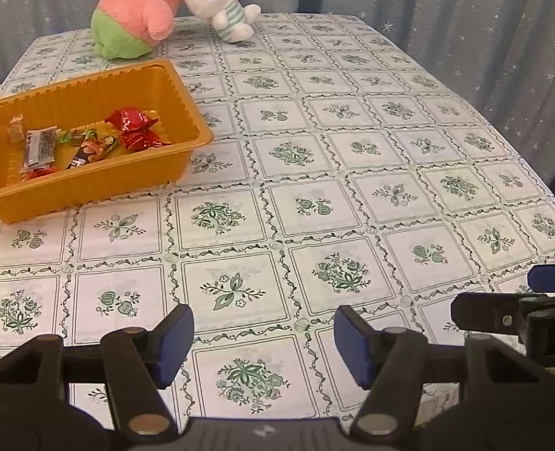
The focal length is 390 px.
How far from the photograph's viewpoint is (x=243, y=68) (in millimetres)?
607

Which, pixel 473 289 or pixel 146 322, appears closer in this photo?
pixel 146 322

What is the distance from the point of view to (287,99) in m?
0.555

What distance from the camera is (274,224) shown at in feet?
1.287

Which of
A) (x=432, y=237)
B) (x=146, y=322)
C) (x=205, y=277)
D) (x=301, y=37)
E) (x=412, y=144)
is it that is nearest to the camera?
(x=146, y=322)

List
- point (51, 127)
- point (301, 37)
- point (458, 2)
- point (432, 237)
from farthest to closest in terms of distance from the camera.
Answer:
point (458, 2) > point (301, 37) > point (51, 127) > point (432, 237)

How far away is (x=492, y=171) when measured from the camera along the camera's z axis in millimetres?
490

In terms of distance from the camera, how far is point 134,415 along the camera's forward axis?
6.2cm

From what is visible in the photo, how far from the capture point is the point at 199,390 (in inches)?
10.73

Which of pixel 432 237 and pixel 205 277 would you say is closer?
pixel 205 277

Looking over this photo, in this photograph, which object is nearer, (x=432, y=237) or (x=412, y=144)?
(x=432, y=237)

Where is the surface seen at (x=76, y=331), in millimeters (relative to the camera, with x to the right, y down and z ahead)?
(-169, 90, 290)

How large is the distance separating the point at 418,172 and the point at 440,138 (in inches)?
4.09

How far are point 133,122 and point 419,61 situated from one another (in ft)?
2.941

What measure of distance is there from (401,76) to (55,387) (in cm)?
71.6

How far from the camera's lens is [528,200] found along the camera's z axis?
0.454 m

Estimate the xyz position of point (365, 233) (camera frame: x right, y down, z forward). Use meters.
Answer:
(0.090, 0.008, 0.393)

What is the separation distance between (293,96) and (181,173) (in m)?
0.238

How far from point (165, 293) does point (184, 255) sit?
0.045 metres

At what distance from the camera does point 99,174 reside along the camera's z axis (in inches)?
13.74

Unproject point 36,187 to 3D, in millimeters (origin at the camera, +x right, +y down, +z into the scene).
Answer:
(-230, -35, 322)

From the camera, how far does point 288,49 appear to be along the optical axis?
67.9 cm

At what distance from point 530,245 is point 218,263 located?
1.193 ft
